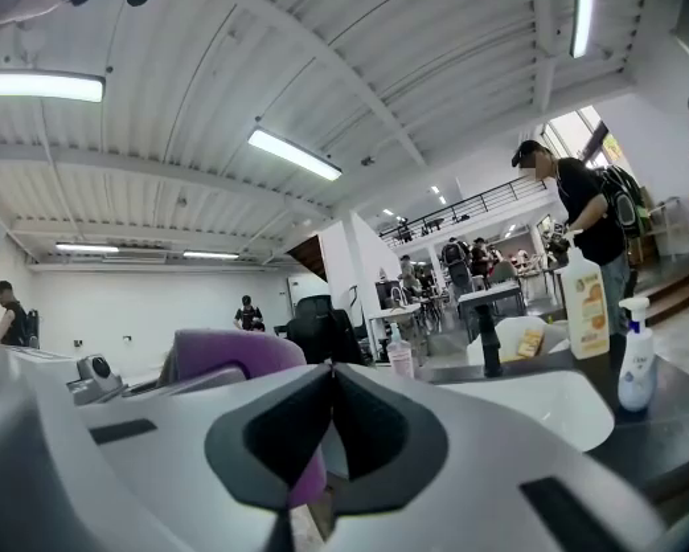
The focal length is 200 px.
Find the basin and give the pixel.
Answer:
(553, 404)

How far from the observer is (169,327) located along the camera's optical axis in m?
3.17

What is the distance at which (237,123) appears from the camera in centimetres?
151.9

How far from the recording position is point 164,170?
1592mm

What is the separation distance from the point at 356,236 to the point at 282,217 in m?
1.53

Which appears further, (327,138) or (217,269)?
(217,269)

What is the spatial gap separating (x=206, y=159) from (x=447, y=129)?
3.09 m

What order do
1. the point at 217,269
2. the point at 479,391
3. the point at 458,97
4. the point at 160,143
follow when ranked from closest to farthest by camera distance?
1. the point at 479,391
2. the point at 160,143
3. the point at 458,97
4. the point at 217,269

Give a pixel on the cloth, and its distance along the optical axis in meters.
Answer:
(229, 358), 0.125 meters

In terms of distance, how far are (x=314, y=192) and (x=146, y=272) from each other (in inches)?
148.75

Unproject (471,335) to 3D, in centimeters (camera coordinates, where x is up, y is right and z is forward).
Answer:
(-72.2, 152.7, 216.3)

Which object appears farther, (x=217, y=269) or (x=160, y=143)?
(x=217, y=269)

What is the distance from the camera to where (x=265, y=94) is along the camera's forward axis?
1313 mm

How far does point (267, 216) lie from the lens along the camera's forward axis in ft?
11.54

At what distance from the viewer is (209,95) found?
1.12 m

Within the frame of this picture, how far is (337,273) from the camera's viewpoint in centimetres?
405.2

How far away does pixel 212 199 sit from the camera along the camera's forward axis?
2.54 meters

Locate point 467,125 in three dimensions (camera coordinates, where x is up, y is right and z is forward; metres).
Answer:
(2.024, 1.711, 2.090)

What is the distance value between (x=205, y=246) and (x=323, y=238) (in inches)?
100.00
